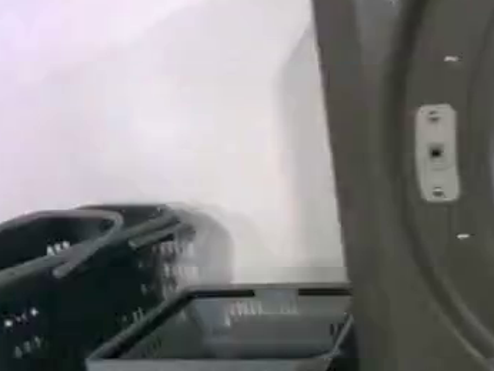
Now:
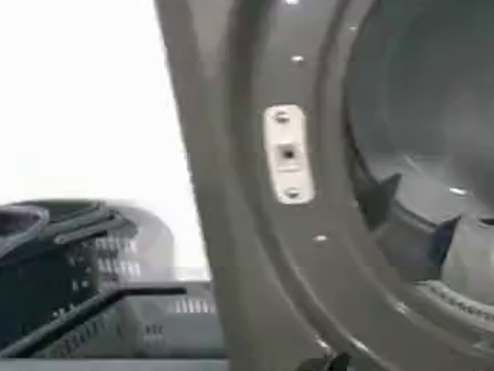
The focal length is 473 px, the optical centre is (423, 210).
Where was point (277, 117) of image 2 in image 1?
[429, 117]
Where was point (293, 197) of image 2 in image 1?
[438, 196]
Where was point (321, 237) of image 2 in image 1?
[464, 235]
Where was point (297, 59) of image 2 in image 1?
[450, 59]
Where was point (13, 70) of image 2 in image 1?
[81, 79]
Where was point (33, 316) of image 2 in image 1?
[108, 318]
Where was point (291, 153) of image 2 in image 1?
[438, 152]
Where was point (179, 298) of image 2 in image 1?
[246, 301]
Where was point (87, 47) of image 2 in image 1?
[152, 55]
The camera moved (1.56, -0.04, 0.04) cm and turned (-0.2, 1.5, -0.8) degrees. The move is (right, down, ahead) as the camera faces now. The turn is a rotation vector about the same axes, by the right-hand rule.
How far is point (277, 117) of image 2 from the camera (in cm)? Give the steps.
In image 1: (429, 117)
Lens distortion: small
Without the rotation = (429, 117) rotated by (0.2, -1.5, 0.8) degrees = (418, 115)
Disparity in x = 418 - 277 = 141 px
Pixels from centre = 418 - 423 = -5 px
Depth = (focal length * move right - pixels from centre * move ahead) / disparity = (473 * 1.56 - (-5) * 0.04) / 141 = (737.88 - (-0.2)) / 141 = 738.08 / 141 = 5.2 cm
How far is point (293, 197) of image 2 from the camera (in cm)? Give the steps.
In image 1: (438, 196)
Lens distortion: small
Without the rotation = (438, 196) rotated by (0.2, -1.5, 0.8) degrees = (426, 194)
Disparity in x = 426 - 293 = 133 px
Pixels from centre = 426 - 423 = 3 px
Depth = (focal length * move right - pixels from centre * move ahead) / disparity = (473 * 1.56 - 3 * 0.04) / 133 = (737.88 - 0.12) / 133 = 737.76 / 133 = 5.5 cm
